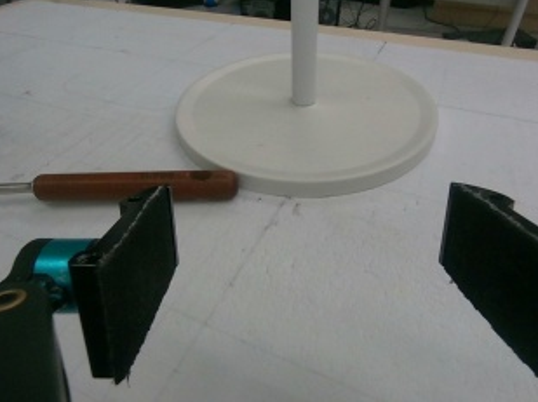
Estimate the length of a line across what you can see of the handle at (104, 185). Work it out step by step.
Real size ≈ 12.7 cm
Endpoints: (32, 185), (237, 185)
Size in the image = 237 - 32 = 205 px
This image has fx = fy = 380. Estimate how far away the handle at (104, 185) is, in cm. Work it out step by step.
Depth = focal length × real size / size in the image = 380 × 12.7 / 205 = 23.5 cm
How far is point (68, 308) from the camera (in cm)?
7.4
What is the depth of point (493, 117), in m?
0.301
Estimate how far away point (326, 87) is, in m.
0.321
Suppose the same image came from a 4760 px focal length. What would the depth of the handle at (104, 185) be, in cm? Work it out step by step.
Depth = focal length × real size / size in the image = 4760 × 12.7 / 205 = 294.9 cm
